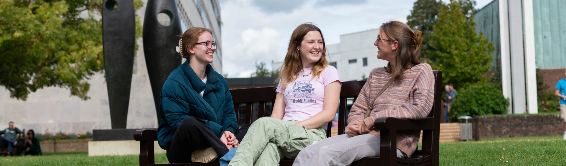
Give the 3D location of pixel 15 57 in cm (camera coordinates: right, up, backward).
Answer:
(-778, 73, -1619)

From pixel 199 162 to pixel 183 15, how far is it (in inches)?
1129

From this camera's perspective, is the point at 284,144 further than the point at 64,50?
No

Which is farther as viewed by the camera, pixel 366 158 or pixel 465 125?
pixel 465 125

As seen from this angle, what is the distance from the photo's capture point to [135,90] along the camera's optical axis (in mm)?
26359

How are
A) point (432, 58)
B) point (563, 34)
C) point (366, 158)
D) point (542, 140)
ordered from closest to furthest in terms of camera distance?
point (366, 158) → point (542, 140) → point (563, 34) → point (432, 58)

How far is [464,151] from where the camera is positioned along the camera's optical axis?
23.0 feet

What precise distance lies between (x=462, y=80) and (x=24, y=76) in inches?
887

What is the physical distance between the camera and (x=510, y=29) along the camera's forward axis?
59.0ft

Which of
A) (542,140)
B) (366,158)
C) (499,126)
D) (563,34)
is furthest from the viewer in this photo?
(563,34)

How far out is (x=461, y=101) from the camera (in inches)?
709

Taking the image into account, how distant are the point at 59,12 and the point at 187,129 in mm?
13281

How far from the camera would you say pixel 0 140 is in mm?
17953

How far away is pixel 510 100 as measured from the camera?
18.5 m

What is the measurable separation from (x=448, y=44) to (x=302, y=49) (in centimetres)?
2758

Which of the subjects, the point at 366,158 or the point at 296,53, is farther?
the point at 296,53

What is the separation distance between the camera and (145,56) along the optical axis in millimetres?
10195

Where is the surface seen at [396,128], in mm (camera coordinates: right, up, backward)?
(686, -279, -3371)

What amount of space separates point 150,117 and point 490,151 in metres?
22.1

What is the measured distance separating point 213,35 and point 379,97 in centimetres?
4900

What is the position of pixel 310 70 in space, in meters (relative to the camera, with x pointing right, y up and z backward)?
(0.22, 0.10, -4.46)

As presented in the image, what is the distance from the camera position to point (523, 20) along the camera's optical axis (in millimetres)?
19031

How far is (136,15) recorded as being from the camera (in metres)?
17.6
